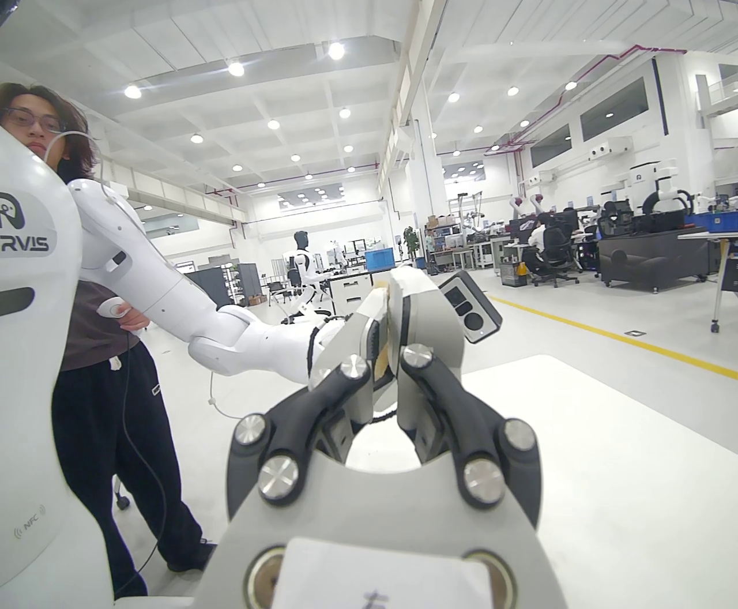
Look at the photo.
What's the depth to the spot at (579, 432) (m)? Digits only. 0.481
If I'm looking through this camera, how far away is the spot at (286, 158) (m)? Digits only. 6.355
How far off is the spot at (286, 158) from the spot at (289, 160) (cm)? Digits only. 7.0
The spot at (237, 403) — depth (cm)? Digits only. 239.9
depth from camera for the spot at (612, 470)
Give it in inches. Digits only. 15.3
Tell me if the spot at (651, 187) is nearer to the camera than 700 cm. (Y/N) Y
